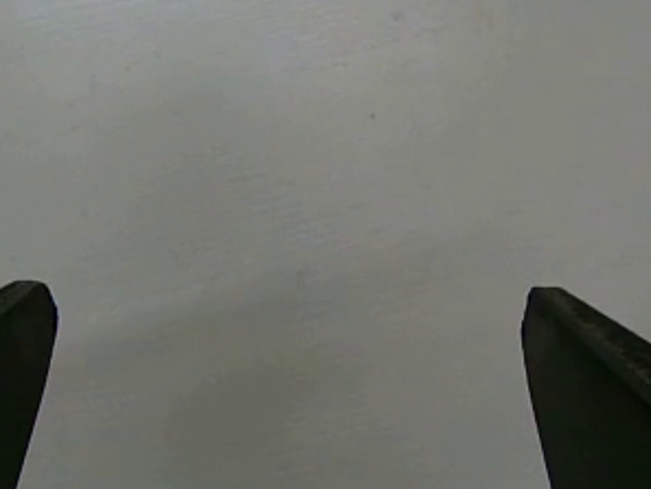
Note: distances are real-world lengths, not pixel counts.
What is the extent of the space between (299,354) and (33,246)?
0.124 meters

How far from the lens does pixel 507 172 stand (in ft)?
1.262

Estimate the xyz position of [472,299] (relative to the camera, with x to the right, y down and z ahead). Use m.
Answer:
(0.067, 0.025, 0.395)

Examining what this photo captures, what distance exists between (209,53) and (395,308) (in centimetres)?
13.9

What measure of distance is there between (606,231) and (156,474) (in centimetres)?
23.3

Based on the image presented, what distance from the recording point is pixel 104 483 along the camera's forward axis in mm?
389

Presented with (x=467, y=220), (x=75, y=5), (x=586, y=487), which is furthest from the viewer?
(x=467, y=220)

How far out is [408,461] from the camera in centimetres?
40.7

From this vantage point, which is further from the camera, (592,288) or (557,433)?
(592,288)

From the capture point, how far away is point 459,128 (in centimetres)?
37.7

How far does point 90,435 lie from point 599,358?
314mm

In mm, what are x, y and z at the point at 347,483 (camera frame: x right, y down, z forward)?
(10, 111, 405)

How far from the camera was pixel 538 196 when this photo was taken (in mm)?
389

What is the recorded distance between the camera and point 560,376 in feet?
0.426

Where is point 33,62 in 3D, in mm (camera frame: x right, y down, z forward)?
(-119, -75, 348)

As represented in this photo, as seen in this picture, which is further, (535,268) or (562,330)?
(535,268)

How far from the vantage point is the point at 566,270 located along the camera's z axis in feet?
1.307

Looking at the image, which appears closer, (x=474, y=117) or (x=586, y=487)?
(x=586, y=487)

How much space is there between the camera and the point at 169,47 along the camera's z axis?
0.354 m

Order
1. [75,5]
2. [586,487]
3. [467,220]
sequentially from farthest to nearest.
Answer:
[467,220]
[75,5]
[586,487]

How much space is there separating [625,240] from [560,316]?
289 millimetres

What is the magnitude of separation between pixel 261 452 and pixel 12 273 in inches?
5.39

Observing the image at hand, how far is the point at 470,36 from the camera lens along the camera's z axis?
0.370 metres
